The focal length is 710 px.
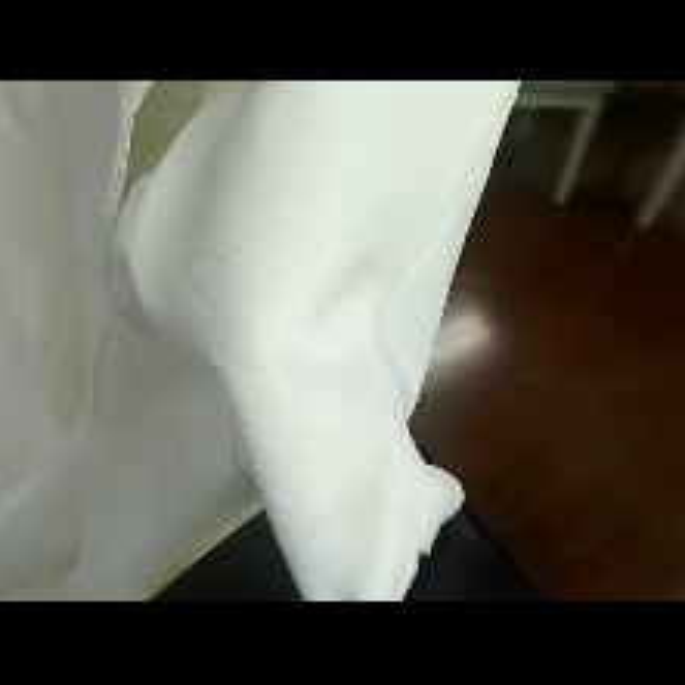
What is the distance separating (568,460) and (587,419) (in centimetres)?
8.0

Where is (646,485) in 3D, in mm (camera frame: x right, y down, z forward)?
(339, 161, 815)

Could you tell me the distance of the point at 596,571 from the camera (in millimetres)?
719

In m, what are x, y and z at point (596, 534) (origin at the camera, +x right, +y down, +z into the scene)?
(0.264, 0.201, 0.751)

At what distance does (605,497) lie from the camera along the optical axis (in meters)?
0.792

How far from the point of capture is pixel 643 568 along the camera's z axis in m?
0.727

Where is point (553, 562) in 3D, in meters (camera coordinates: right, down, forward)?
(0.212, 0.222, 0.722)

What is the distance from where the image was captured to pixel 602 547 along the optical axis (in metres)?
0.740

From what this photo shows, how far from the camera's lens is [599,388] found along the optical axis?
36.75 inches

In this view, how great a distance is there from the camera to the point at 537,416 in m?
0.877

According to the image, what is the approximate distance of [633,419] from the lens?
0.895 m

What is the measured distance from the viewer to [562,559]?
2.380ft

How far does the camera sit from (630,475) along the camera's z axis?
2.696 ft
